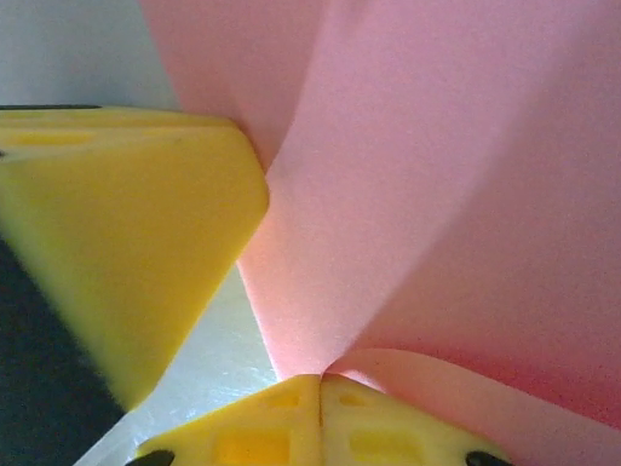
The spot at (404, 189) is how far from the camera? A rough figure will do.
7 centimetres

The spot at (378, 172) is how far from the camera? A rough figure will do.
7 centimetres

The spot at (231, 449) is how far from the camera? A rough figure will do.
7 centimetres

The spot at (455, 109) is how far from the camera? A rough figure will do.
6 centimetres

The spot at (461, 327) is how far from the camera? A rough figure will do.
8 centimetres

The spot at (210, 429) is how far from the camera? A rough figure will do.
7 centimetres

